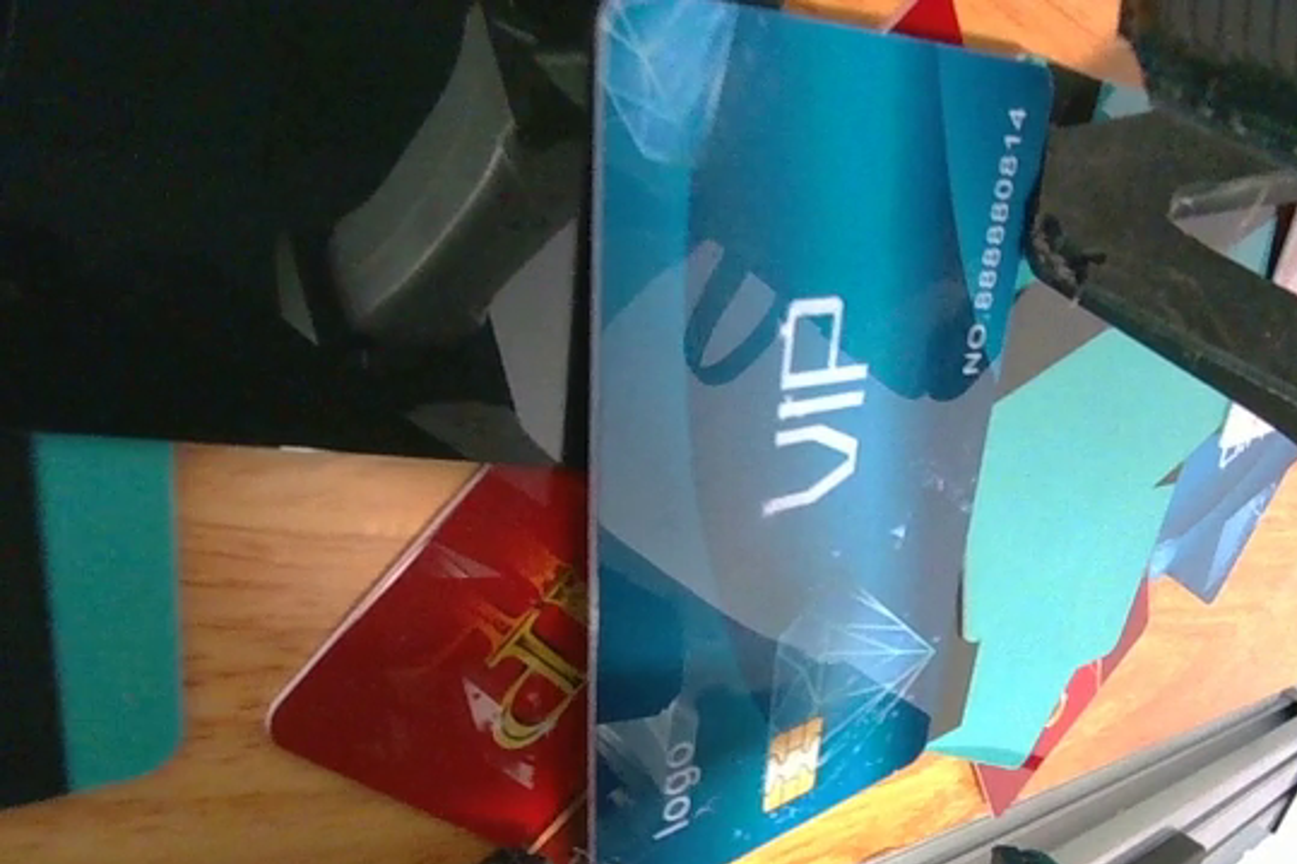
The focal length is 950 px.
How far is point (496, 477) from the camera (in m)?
0.073
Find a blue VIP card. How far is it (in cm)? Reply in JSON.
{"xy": [809, 186], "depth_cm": 7.9}
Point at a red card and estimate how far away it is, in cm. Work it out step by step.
Location: (446, 696)
Opposite edges: (417, 805), (564, 472)
Span in the image = sqrt((564 - 417)^2 + (805 - 472)^2) = 364 px
True span ≈ 3.2 cm
Depth = focal length * true span / span in the image = 950 * 3.2 / 364 = 8.4 cm
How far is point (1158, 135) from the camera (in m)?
0.102
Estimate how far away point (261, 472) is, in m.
0.060
